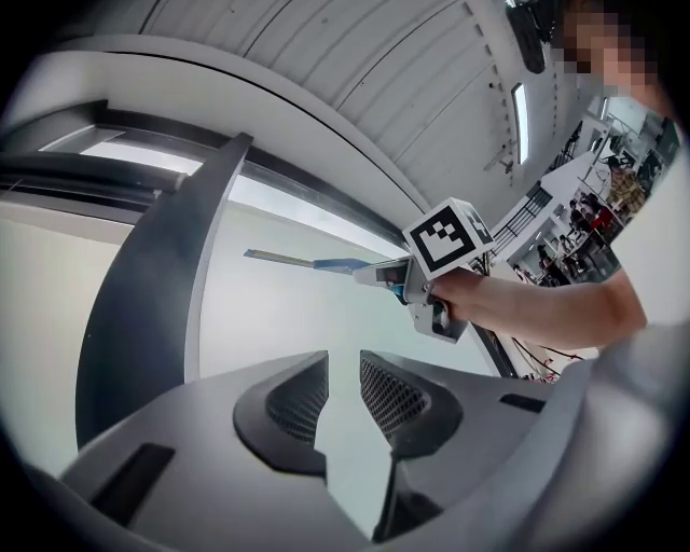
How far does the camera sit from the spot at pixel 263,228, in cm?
About 44.2cm.
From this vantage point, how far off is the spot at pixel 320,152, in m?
About 0.873m.
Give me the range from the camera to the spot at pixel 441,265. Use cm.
About 15.1cm.
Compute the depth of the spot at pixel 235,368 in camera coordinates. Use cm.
About 19.3cm.
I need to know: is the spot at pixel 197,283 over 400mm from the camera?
No.
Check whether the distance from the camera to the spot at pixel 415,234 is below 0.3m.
Yes.
